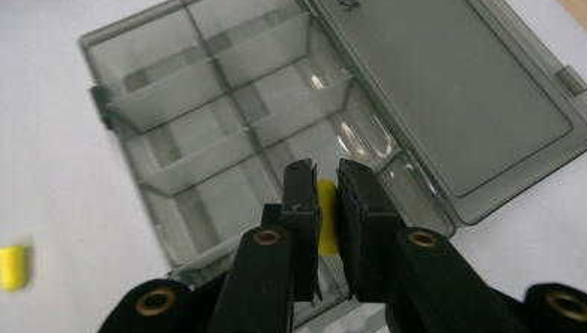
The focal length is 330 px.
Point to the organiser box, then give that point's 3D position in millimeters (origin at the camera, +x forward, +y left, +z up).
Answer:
[200, 109], at (219, 63, 39)

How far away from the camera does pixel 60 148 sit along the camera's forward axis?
21.4 cm

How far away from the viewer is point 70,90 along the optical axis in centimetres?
22.5

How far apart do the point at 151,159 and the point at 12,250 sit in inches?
3.60

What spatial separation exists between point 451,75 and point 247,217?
0.549 ft

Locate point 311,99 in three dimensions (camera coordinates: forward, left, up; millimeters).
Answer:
(177, -10, 37)

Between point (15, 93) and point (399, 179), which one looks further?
point (15, 93)

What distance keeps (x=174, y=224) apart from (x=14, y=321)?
4.06 inches

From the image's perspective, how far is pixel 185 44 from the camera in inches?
8.91

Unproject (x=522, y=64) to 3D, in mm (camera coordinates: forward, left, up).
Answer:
(222, -158, 70)

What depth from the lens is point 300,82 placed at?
0.734 feet

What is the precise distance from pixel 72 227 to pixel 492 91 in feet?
0.94

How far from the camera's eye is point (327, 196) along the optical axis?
0.09 m

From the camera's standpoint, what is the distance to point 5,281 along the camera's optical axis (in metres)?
0.18

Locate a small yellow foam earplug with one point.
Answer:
[324,215]

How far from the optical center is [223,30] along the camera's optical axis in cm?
23.3

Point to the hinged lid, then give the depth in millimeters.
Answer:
[454,94], 217 millimeters

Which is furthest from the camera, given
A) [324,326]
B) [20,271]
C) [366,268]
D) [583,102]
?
[583,102]

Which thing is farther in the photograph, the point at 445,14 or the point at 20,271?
the point at 445,14

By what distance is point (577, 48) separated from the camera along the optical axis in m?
0.23
